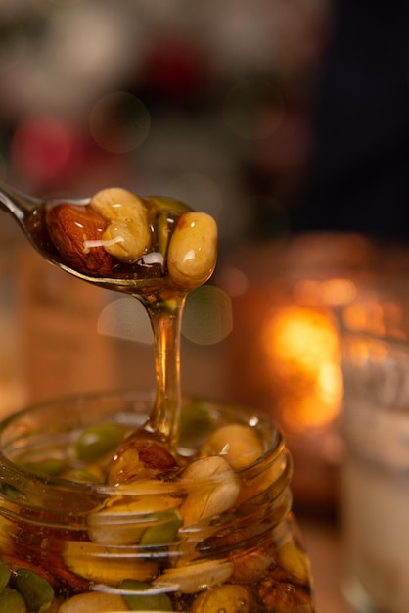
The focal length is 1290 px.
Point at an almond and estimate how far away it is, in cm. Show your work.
Pixel: (75, 237)
Opposite edges: (57, 205), (105, 276)
Apparent size = √((105 - 57)² + (276 - 205)²) = 86 px
True size ≈ 1.9 cm
Distance = focal length × true size / apparent size = 1290 × 1.9 / 86 = 28.5 cm
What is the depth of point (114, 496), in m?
0.274
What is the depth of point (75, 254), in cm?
28.4
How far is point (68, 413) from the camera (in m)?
0.325
